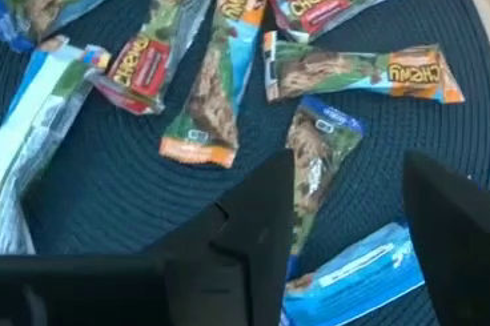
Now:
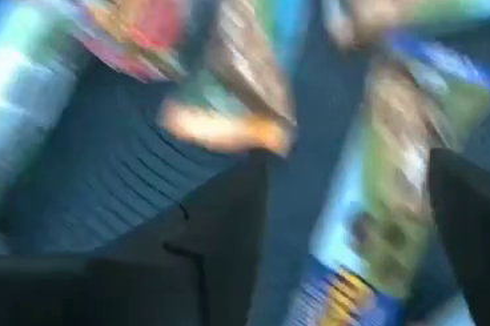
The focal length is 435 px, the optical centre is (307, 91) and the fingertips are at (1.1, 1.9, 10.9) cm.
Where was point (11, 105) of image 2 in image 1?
[43, 126]
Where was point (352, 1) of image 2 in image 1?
[279, 75]
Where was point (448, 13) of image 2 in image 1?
[338, 88]
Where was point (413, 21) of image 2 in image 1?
[316, 91]
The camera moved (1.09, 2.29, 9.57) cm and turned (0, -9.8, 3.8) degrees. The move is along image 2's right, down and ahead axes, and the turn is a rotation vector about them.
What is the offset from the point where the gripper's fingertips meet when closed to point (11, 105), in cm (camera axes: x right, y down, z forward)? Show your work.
Match in image 1: (43, 126)
Lens distortion: small
Without the rotation = (43, 126) rotated by (0, 9.8, -3.8) degrees = (139, 137)
Shift in x = 139 - 11 = 128 px
Pixels from centre = 139 - 307 = -168 px
Depth = (focal length * move right - pixels from centre * move ahead) / shift = (435 * 1.09 - (-168) * 9.57) / 128 = (474.15 - (-1607.76)) / 128 = 2081.91 / 128 = 16.3 cm
Right of the camera: about -11.3 cm
Down from the camera: about 0.6 cm
From the fingertips = (right, down, depth) - fingertips = (-11.3, 0.6, 16.3) - (1.1, 1.9, 10.9) = (-12.4, -1.3, 5.4) cm
Between the fingers? no
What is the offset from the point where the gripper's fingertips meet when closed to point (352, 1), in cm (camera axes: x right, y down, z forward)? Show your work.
Match in image 1: (279, 75)
Lens distortion: small
Without the rotation = (279, 75) rotated by (0, 9.8, -3.8) degrees = (353, 74)
Shift in y = 74 - 1 = 73 px
Pixels from centre = 74 - 91 = -17 px
Depth = (focal length * move down - pixels from centre * move ahead) / shift = (435 * 2.29 - (-17) * 9.57) / 73 = (996.15 - (-162.69)) / 73 = 1158.84 / 73 = 15.9 cm
Right of the camera = (x - centre x) * depth / focal length = (352 - 307) * 15.9 / 435 = 1.6 cm
Down from the camera = (y - centre y) * depth / focal length = (1 - 91) * 15.9 / 435 = -3.3 cm
From the fingertips = (right, down, depth) - fingertips = (1.6, -3.3, 15.9) - (1.1, 1.9, 10.9) = (0.5, -5.2, 5.0) cm
Between the fingers? no
